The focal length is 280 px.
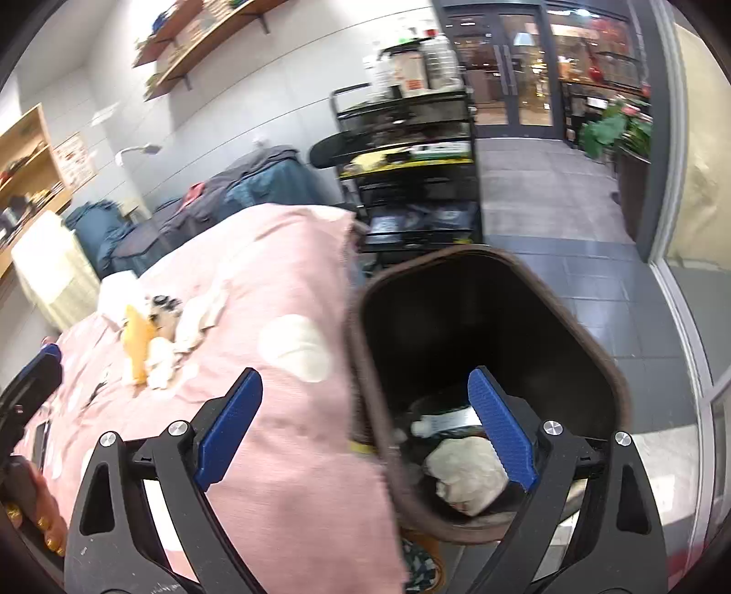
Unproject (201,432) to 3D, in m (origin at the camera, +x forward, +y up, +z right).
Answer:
(0.067, -0.041, -0.050)

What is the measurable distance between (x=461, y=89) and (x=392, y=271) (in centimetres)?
50.7

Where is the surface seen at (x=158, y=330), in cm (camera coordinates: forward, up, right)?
(31.3, -4.9, -29.1)

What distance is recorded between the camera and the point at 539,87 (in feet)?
8.171

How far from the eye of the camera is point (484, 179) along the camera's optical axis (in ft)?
7.469

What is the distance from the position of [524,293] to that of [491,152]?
3.344m

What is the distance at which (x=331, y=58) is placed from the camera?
0.875 m

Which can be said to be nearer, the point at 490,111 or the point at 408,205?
the point at 408,205

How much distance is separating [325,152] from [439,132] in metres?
0.581

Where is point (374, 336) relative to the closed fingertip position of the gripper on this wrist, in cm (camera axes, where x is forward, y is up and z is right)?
(21.0, -1.2, 0.9)

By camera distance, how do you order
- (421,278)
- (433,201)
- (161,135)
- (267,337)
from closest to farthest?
(267,337)
(421,278)
(433,201)
(161,135)

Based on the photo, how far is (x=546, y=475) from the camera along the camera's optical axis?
0.049m

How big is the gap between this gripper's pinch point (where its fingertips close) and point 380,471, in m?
0.095

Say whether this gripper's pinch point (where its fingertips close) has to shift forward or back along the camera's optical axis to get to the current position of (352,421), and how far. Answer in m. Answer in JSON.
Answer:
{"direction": "forward", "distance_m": 0.086}

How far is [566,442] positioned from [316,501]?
138 mm

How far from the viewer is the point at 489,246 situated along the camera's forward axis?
322mm

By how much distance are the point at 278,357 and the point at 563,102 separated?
173.66 inches

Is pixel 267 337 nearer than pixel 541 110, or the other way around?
pixel 267 337

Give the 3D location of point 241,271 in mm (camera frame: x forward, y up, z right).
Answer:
(323, 30, -154)

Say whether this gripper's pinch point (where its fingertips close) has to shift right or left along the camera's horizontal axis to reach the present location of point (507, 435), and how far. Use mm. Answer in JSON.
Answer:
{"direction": "right", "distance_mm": 44}

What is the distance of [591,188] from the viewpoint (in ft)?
5.818

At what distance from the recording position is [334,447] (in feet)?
0.586

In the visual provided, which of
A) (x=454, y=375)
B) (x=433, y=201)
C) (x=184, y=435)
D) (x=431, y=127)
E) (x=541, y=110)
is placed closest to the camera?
(x=184, y=435)

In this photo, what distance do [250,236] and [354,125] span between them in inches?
19.21

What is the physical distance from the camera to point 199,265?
39.8cm

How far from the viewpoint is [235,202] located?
879 mm

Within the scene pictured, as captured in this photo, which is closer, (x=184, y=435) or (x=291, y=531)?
(x=184, y=435)
